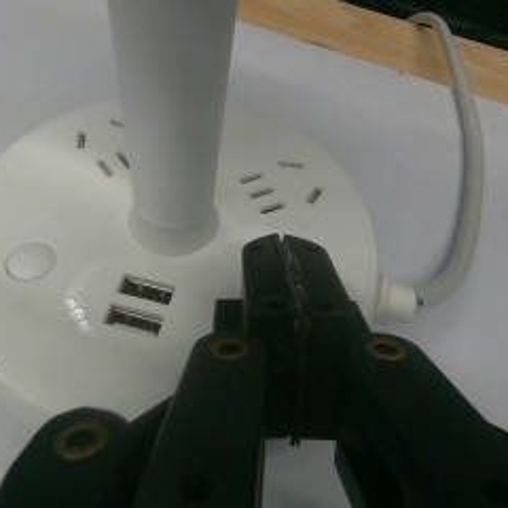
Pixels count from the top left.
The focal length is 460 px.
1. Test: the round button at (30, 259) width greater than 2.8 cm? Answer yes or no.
no
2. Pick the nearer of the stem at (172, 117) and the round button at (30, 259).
stem
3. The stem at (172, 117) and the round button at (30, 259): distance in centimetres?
5.6
